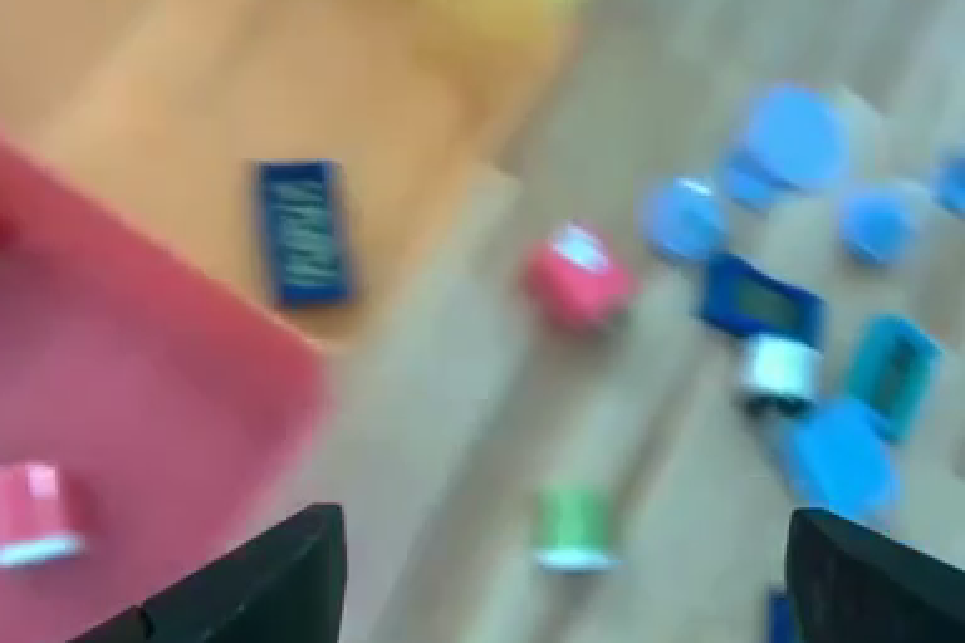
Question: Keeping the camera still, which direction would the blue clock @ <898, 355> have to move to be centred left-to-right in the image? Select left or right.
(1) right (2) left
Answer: 2

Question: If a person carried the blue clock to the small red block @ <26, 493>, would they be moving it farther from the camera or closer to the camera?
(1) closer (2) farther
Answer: 1

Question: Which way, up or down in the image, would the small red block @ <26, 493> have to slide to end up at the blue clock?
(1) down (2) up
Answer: 2

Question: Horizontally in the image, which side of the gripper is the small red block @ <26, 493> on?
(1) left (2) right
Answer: 1

